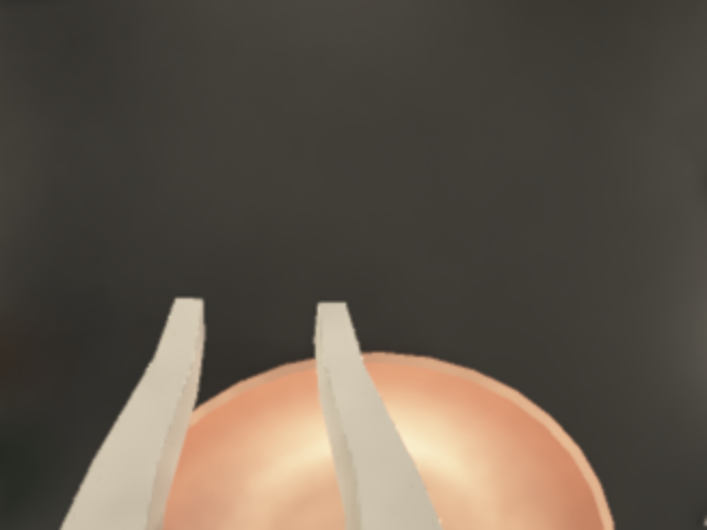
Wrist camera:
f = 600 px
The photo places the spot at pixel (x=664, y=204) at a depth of 8.4 inches.
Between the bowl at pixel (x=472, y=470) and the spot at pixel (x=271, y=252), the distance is 4.1 inches.
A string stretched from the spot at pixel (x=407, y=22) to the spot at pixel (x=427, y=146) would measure 2.0 inches.
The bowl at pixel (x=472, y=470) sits 7.7 inches from the camera.
